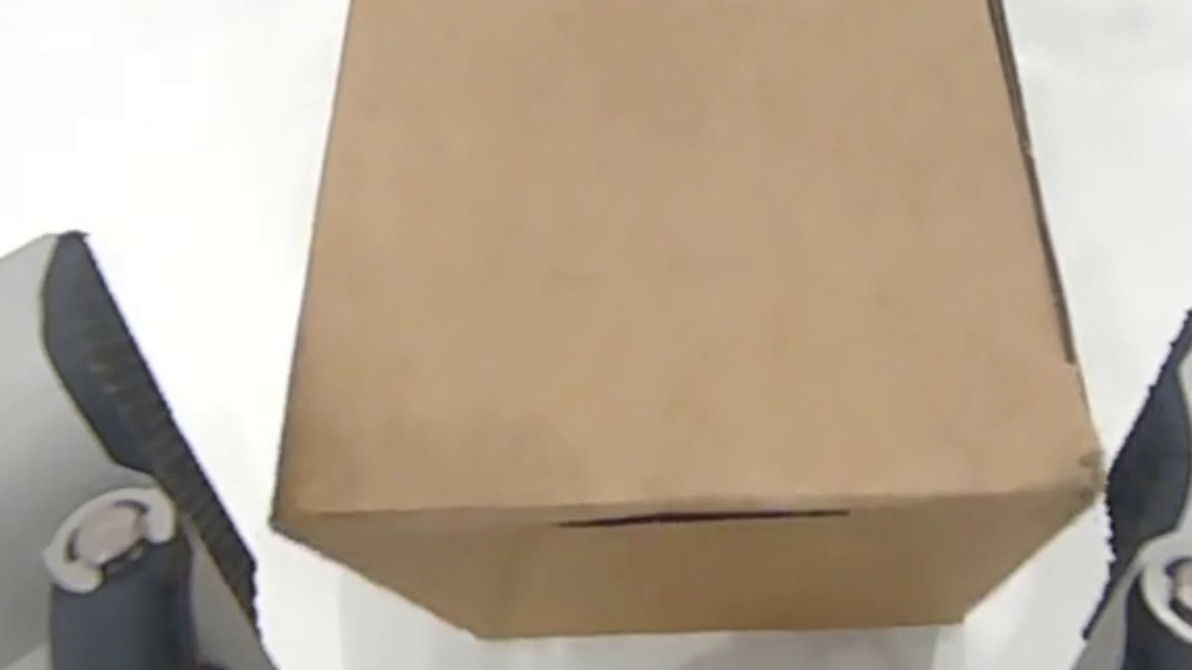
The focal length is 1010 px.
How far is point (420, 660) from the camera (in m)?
0.166
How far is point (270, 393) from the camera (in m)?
0.192
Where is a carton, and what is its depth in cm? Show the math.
Position in the image: (685, 316)
Edges: (307, 260), (1039, 199)
Span in the image = sqrt((1039 - 307)**2 + (260 - 199)**2) = 735 px
Physical span ~ 8.1 cm
Distance = focal length * physical span / span in the image = 1010 * 8.1 / 735 = 11.1 cm
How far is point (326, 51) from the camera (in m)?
0.232
